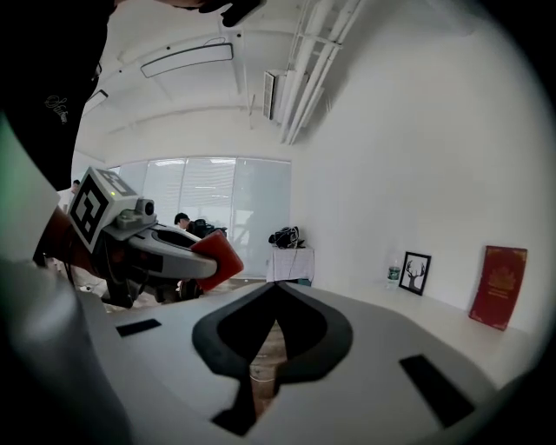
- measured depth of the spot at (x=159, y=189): 7 feet
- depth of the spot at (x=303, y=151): 8 feet
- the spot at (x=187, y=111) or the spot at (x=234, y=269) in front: the spot at (x=234, y=269)
